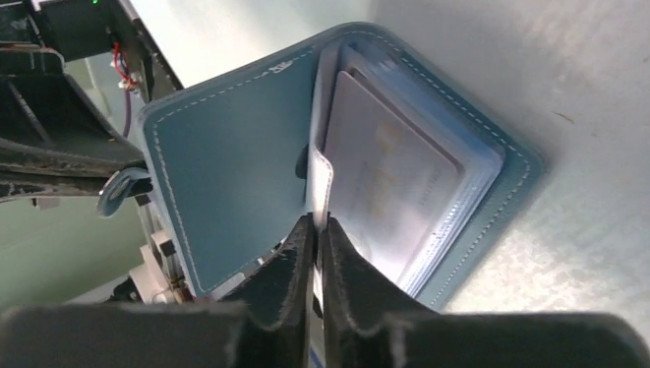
- Is the spot at <40, 74> set back farther from the camera than the spot at <546, 249>? True or false?
- true
- Is the spot at <136, 55> set back farther from the camera than the spot at <48, 151>? True or false?
- true
- Is the spot at <219, 260> set back farther from the camera than the spot at <174, 27>? True or false?
- false
- What's the camera's distance to the spot at <299, 108>? Reply in plain English.
- The camera is separated from the spot at <299, 108> by 5.9 inches.
- dist the spot at <48, 151> to the spot at <174, 27>? Reply in plain English.
- Measured point to point, the spot at <48, 151> and the spot at <174, 27> are 8.1 inches apart.
